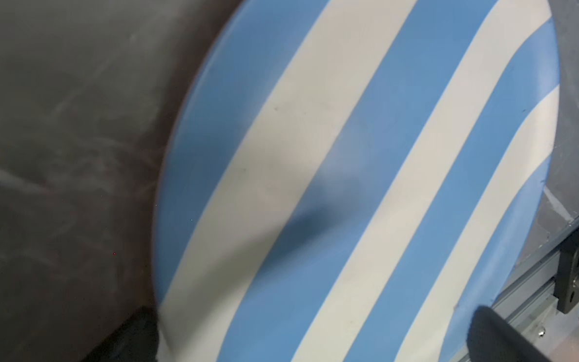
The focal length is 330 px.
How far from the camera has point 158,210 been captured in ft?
0.285

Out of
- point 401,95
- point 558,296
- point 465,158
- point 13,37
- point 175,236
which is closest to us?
point 13,37

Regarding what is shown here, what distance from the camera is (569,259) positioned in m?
0.250

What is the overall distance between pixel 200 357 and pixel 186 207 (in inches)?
1.88

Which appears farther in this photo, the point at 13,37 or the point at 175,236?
the point at 175,236

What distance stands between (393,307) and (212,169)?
0.111 meters

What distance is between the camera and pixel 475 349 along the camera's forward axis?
0.319ft

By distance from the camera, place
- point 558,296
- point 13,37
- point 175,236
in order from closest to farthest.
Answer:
point 13,37 → point 175,236 → point 558,296

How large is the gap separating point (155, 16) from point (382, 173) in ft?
0.297

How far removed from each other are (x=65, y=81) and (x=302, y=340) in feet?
0.371

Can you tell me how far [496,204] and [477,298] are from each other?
0.054 meters

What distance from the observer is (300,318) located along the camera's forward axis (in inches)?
5.19

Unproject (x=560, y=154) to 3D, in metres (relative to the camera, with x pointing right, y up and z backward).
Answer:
(0.180, 0.017, -0.203)

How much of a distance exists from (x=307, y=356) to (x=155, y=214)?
87 mm

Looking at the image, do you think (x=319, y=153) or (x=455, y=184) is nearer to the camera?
(x=319, y=153)

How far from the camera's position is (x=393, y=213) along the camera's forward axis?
0.449 ft

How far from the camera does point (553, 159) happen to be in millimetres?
200

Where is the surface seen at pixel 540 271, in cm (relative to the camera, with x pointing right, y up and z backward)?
(19.4, -6.4, -24.6)

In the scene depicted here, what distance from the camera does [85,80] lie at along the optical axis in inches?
3.14

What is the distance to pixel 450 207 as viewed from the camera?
154 mm

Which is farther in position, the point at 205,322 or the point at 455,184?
the point at 455,184

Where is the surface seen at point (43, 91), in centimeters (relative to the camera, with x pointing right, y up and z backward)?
(-5.5, 1.9, -7.7)

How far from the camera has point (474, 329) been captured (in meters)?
0.097
